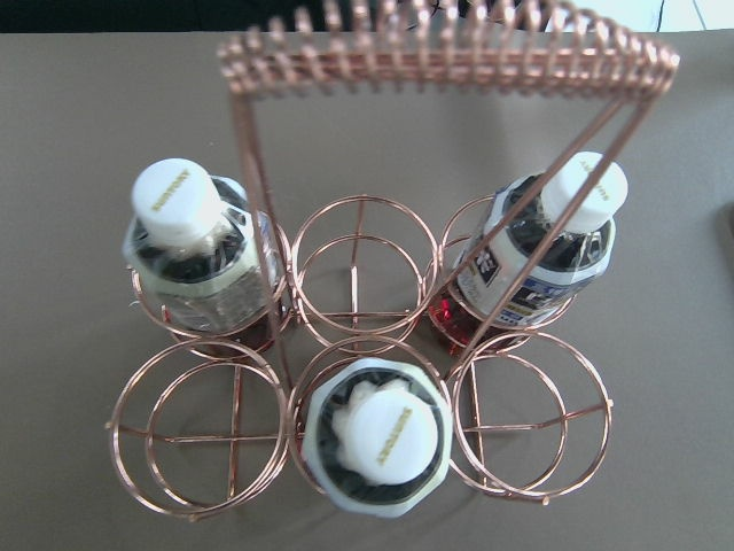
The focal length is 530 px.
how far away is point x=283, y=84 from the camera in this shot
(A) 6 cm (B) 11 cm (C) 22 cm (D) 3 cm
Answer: (B) 11 cm
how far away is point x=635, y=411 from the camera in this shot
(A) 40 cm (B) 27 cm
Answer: (A) 40 cm
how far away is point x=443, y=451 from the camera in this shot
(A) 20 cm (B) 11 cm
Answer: (A) 20 cm
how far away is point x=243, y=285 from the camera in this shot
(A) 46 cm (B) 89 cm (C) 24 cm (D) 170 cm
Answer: (C) 24 cm
